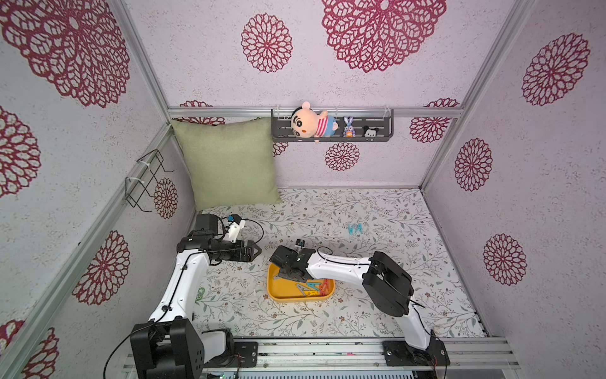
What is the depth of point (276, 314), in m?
0.837
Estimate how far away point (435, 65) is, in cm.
84.6
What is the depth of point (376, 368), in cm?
73.2
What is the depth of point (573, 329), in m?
0.594
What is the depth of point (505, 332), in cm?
78.9
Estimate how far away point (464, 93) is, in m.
0.919
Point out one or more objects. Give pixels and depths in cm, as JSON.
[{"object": "green cushion", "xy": [232, 164], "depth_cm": 98.5}, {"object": "aluminium base rail", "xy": [401, 351], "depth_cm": 75.7}, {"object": "cartoon boy plush doll", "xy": [306, 122], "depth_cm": 85.8}, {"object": "black white mouse figure", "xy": [368, 132], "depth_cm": 93.7}, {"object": "small blue rabbit figure", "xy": [349, 131], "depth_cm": 92.0}]
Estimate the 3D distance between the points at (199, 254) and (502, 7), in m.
1.135
